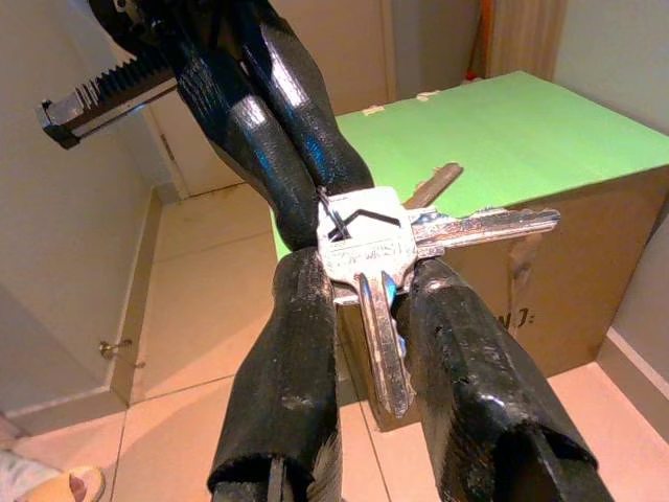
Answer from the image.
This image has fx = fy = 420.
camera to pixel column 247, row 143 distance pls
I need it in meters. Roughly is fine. 0.11 m
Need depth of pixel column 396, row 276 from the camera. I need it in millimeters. 90 mm
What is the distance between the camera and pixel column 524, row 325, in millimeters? 717 mm
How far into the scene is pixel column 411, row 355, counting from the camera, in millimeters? 82 mm
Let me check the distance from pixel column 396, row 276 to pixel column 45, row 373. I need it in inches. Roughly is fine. 43 in
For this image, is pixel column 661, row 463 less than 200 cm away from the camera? yes
